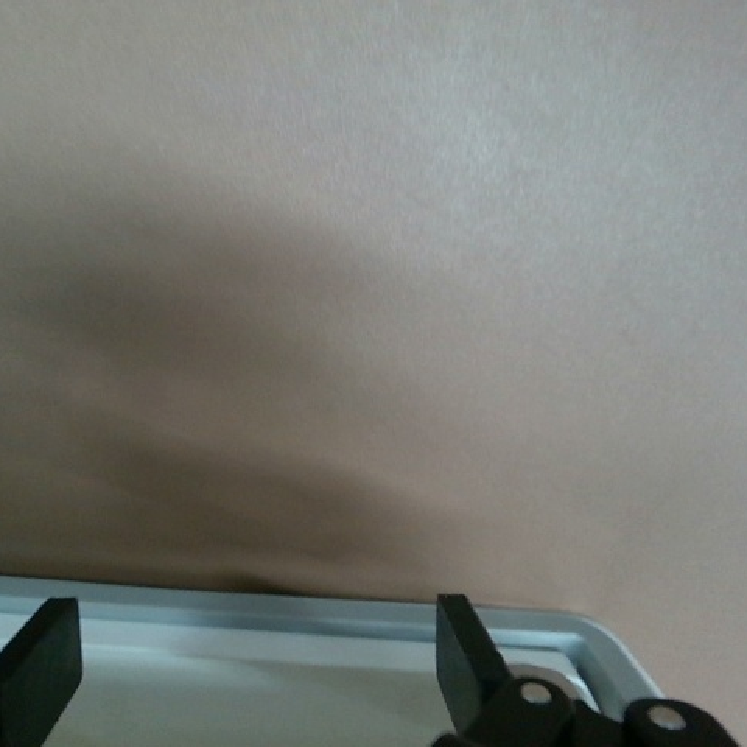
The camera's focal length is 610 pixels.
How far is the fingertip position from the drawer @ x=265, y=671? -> Close to 1.1 in.
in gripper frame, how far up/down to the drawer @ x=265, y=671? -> Move 1.0 in down.
